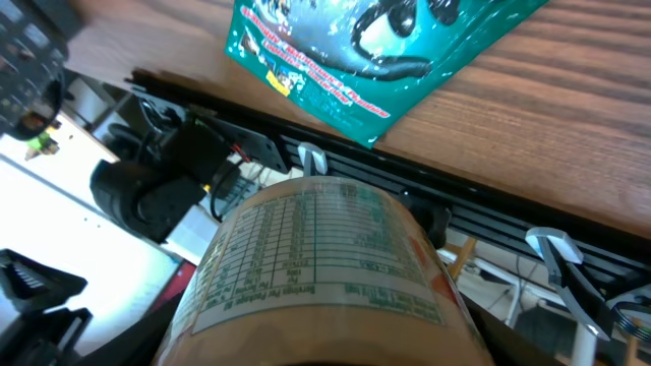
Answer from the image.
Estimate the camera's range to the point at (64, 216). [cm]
232.3 cm
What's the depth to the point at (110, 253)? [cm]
261.6 cm
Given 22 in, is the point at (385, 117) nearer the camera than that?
Yes
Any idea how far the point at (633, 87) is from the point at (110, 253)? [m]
3.137 m
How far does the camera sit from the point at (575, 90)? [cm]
16.1 cm
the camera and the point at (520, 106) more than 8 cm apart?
Yes
